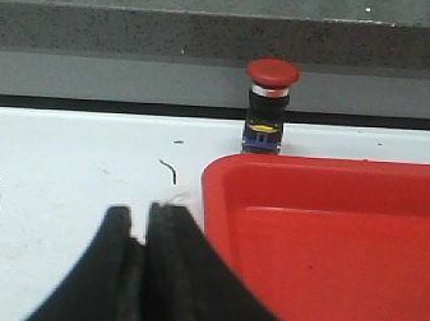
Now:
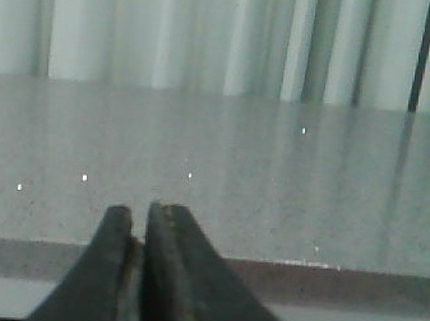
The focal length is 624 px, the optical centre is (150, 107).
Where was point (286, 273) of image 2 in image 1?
[334, 32]
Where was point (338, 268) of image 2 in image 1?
[393, 24]
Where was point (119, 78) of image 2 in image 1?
out of view
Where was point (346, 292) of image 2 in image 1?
[399, 51]
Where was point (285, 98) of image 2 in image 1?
out of view
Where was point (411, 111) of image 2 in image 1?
out of view
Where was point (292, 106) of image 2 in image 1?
out of view
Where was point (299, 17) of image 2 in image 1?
out of view
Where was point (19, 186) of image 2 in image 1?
out of view
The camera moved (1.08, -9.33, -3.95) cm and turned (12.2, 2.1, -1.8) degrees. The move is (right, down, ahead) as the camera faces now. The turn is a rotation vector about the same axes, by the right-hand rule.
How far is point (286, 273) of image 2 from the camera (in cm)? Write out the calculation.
Match in image 1: (334, 32)
Lens distortion: small
With the camera's turn undone = (334, 32) rotated by (-12.2, -2.1, 1.8) degrees = (309, 171)
Shift in y = 171 - 273 = -102 px
Pixels from centre = 171 - 107 = 64 px
Depth = (focal length * move down - pixels from centre * move ahead) / shift = (624 * (-9.33) - 64 * (-3.95)) / (-102) = (-5821.92 - (-252.8)) / (-102) = -5569.12 / (-102) = 54.6 cm
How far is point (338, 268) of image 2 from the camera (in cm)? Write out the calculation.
Match in image 1: (393, 24)
Lens distortion: small
With the camera's turn undone = (393, 24) rotated by (-12.2, -2.1, 1.8) degrees = (366, 165)
Shift in y = 165 - 268 = -103 px
Pixels from centre = 165 - 107 = 58 px
Depth = (focal length * move down - pixels from centre * move ahead) / shift = (624 * (-9.33) - 58 * (-3.95)) / (-103) = (-5821.92 - (-229.1)) / (-103) = -5592.82 / (-103) = 54.3 cm
